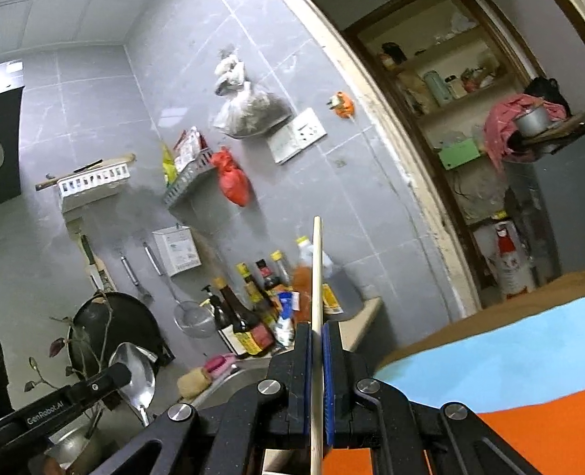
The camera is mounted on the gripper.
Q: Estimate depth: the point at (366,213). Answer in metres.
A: approx. 0.722 m
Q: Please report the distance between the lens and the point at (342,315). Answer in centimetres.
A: approx. 74.1 cm
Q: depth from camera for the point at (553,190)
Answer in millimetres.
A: approx. 668 mm
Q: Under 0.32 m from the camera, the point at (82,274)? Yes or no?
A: no
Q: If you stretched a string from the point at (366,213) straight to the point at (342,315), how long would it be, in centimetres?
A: approx. 28.0 cm
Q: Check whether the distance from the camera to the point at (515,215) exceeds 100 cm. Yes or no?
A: yes
